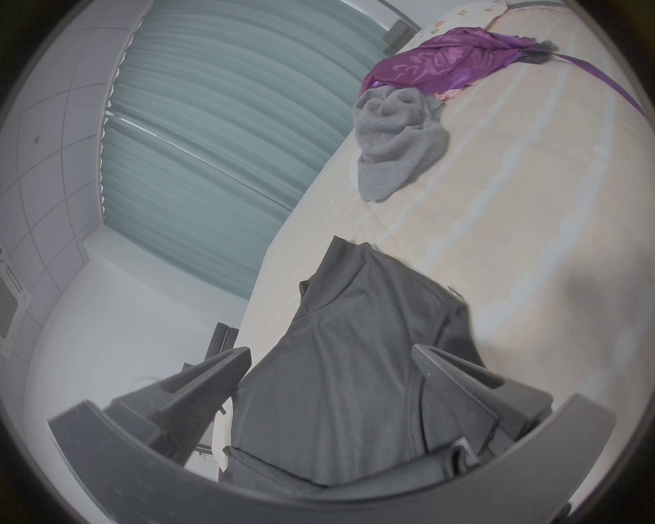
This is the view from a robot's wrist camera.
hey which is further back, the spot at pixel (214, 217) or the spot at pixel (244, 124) Farther: the spot at pixel (214, 217)
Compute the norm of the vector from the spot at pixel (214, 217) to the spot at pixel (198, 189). Roughly 0.32 m in a straight line.
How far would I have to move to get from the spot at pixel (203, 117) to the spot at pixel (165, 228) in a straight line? Roughly 1.28 m in a straight line.
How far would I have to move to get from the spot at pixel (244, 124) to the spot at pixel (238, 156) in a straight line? About 0.26 m apart.
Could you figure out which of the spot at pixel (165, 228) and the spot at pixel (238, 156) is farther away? The spot at pixel (165, 228) is the farther one.
